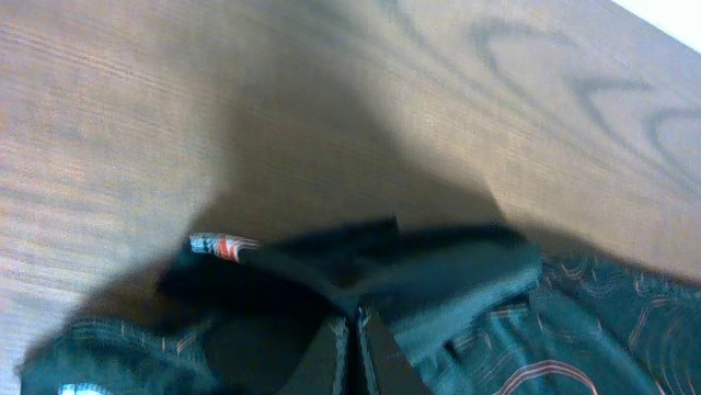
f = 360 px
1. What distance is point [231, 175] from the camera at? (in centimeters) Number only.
21.7
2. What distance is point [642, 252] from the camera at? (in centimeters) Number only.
33.0
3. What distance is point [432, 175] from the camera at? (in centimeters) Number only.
26.2
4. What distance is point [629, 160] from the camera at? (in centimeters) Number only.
32.9
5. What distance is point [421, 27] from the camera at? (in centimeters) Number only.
26.3
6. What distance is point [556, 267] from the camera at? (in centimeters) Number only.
29.4
